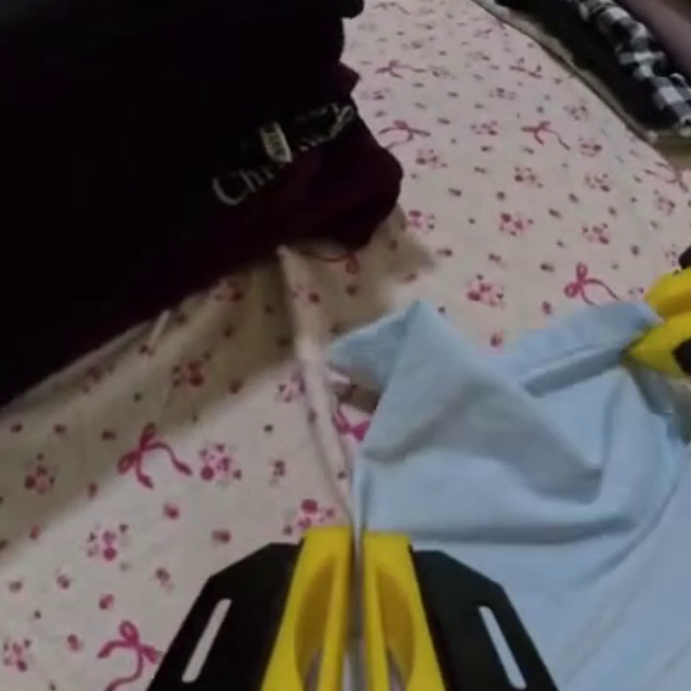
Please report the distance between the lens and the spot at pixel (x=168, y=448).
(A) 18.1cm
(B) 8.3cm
A
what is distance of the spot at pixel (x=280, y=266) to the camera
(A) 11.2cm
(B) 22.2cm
B
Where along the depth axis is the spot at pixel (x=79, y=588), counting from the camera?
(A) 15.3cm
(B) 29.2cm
A
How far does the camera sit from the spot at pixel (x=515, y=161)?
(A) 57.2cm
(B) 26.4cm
B
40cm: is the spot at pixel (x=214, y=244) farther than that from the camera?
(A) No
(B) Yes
A
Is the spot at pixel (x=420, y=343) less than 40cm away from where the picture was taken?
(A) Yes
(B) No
A
